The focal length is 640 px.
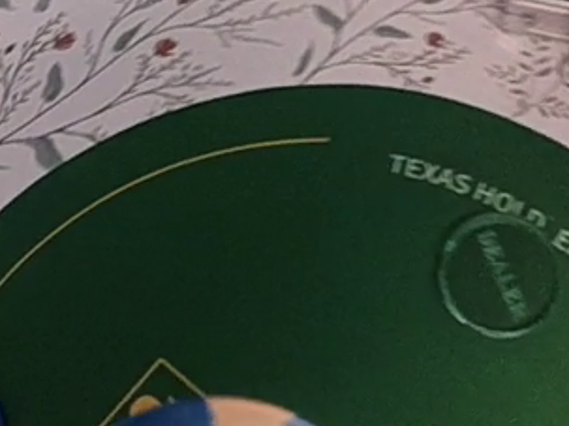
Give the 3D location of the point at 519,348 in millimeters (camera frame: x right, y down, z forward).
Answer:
(111, 64, 284)

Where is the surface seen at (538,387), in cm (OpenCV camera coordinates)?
(11.8, 8.1, 27.5)

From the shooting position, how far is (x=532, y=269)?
0.30 meters

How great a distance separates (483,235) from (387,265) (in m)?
0.05

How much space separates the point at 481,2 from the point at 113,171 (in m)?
0.25

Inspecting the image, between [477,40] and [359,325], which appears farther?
[477,40]

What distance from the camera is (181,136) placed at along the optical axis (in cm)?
35.2

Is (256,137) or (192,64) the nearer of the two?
(256,137)

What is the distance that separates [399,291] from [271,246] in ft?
0.22

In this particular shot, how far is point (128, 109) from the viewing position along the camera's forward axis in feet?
1.20

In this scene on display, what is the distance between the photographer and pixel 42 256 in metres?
0.33

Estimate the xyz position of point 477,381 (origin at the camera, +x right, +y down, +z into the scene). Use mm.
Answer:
(90, 78, 280)

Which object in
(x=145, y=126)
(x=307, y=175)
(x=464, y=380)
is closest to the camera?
(x=464, y=380)

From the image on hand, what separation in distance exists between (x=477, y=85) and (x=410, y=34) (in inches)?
2.06

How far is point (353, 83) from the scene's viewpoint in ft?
1.16

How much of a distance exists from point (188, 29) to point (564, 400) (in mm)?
301

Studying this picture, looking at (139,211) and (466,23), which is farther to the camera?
(466,23)

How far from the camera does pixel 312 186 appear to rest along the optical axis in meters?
0.33

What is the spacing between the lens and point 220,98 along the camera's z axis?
0.36 m

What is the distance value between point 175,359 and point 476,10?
0.27 m

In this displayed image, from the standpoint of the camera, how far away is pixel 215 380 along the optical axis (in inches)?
11.56

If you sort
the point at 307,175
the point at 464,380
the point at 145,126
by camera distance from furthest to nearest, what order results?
the point at 145,126
the point at 307,175
the point at 464,380

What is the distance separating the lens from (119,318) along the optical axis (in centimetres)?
31.1
